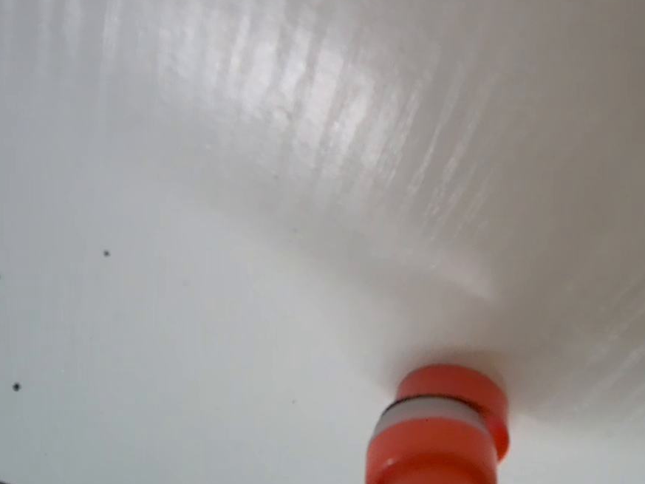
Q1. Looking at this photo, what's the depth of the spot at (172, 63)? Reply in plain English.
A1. The camera is 8.2 cm from the spot at (172, 63).

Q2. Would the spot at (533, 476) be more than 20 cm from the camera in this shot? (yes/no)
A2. no

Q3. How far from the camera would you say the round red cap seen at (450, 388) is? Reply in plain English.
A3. Around 9.8 cm.

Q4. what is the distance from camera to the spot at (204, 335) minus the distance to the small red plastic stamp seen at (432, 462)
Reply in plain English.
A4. Estimated 2.5 cm.

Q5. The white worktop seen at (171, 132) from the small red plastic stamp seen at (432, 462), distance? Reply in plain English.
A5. Close to 7.1 cm.

